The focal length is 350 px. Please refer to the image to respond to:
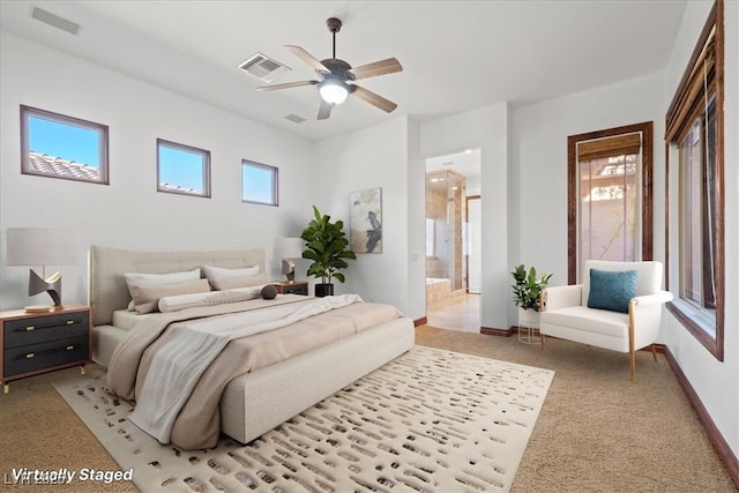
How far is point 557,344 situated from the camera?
411cm

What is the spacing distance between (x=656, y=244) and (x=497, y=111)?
245cm

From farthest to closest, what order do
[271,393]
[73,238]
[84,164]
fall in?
[84,164] → [73,238] → [271,393]

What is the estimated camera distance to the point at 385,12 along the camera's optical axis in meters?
2.87

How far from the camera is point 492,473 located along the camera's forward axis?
5.79 feet

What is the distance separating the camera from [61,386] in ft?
9.48

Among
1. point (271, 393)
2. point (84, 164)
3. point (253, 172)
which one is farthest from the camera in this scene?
point (253, 172)

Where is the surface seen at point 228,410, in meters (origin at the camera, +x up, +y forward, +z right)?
(-0.95, 2.04, -0.82)

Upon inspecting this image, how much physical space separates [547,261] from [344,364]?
10.5 ft

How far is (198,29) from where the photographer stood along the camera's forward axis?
3.08m

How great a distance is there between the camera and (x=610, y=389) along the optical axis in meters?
2.80

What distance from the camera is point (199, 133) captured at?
4602 millimetres

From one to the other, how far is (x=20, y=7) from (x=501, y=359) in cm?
521

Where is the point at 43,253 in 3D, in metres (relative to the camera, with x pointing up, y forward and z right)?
(-0.06, 2.88, -2.67)

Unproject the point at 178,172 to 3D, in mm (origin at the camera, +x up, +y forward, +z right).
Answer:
(933, 4438, -2413)

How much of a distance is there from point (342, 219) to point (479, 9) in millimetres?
3634

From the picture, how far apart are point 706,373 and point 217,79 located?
5.07m

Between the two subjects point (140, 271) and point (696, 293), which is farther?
point (140, 271)

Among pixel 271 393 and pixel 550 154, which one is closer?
pixel 271 393

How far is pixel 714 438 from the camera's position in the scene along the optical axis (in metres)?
2.01

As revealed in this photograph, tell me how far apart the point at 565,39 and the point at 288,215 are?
169 inches

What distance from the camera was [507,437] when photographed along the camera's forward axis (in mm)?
2105
